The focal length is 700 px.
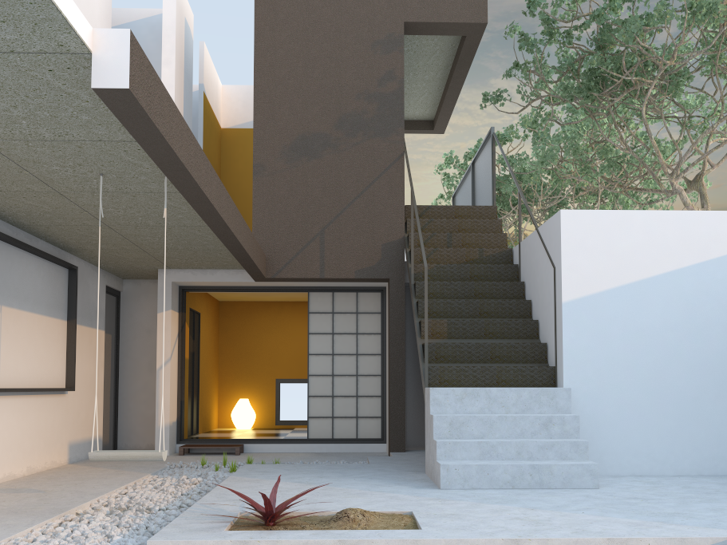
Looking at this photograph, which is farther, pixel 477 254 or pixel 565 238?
pixel 477 254

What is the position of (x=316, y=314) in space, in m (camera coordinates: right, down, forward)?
(-0.59, 0.53, 8.80)

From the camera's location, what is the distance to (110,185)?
195 inches

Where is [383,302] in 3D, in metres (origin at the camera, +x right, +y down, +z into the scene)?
(0.25, 0.38, 8.74)

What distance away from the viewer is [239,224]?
6079 millimetres

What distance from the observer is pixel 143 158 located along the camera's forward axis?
438 centimetres

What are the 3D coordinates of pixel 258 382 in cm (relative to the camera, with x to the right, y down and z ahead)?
(-171, 178, 1130)

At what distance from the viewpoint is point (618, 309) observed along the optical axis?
5957mm

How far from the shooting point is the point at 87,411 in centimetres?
773

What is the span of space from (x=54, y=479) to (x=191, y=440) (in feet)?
8.63

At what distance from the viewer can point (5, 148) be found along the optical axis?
4.20 metres

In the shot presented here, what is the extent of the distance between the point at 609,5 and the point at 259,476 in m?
5.80

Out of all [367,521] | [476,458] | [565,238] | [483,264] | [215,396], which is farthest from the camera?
[215,396]

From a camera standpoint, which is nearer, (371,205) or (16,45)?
(16,45)

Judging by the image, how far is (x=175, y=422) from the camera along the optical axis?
27.5ft

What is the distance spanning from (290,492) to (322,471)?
121 cm

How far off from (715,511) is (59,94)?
4236 millimetres

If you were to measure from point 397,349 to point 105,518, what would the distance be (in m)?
4.28

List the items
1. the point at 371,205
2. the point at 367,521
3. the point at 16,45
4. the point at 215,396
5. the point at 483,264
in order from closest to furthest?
the point at 16,45 < the point at 367,521 < the point at 483,264 < the point at 371,205 < the point at 215,396

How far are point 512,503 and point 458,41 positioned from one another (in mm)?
6746

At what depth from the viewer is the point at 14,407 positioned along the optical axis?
603 cm

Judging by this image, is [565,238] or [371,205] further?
[371,205]

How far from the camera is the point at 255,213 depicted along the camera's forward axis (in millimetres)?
8186
